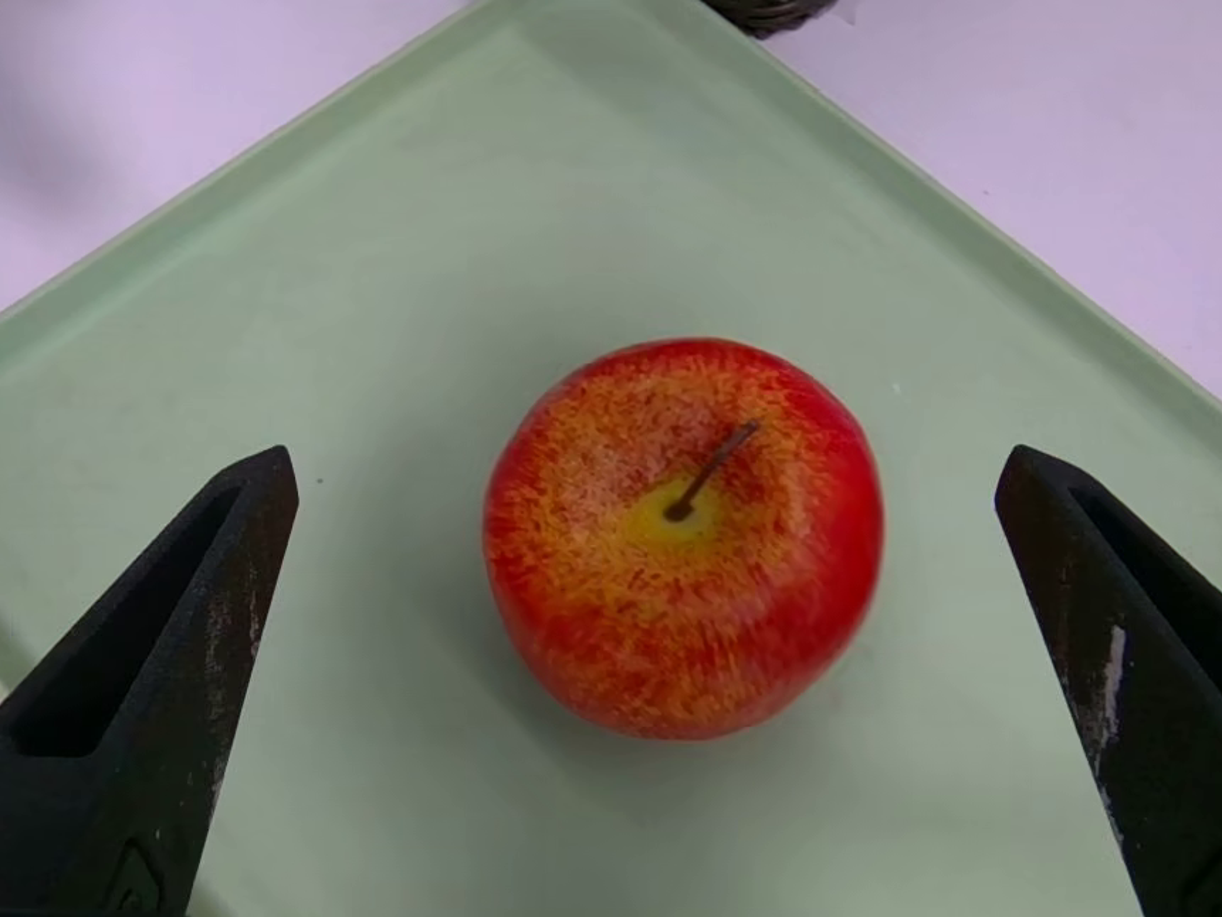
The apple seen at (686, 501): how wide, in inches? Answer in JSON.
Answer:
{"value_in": 2.8}
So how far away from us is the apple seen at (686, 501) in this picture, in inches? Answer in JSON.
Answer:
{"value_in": 6.6}
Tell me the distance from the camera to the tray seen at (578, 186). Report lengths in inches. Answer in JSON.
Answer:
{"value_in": 10.7}
